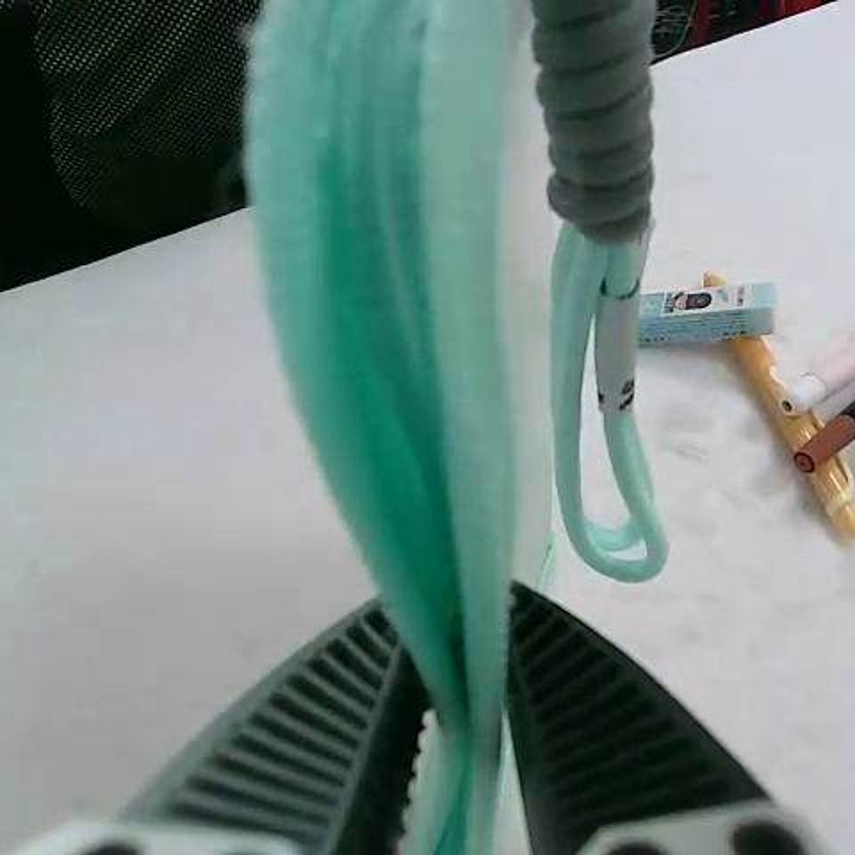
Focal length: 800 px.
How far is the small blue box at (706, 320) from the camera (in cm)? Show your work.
Physical size ≈ 2.2 cm
Edges: (703, 287), (709, 342)
Apparent size = √((709 - 703)² + (342 - 287)²) = 55 px
Depth = focal length × physical size / apparent size = 800 × 2.2 / 55 = 32.0 cm
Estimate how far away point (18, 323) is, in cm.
39.4
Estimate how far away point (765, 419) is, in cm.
30.3
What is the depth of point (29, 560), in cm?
29.8
